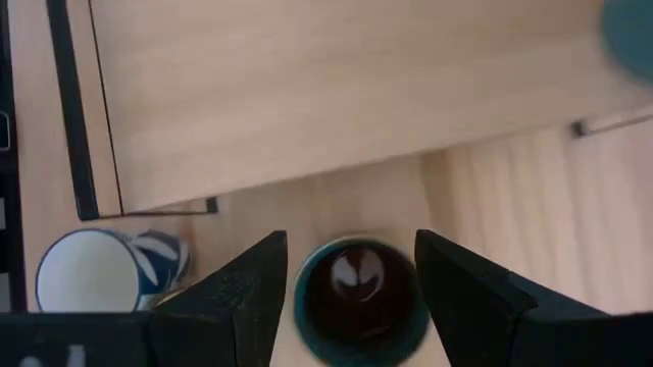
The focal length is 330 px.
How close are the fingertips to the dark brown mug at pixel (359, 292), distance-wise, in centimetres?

23.7

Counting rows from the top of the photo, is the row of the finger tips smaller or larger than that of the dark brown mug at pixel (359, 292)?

smaller

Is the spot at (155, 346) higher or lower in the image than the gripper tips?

lower

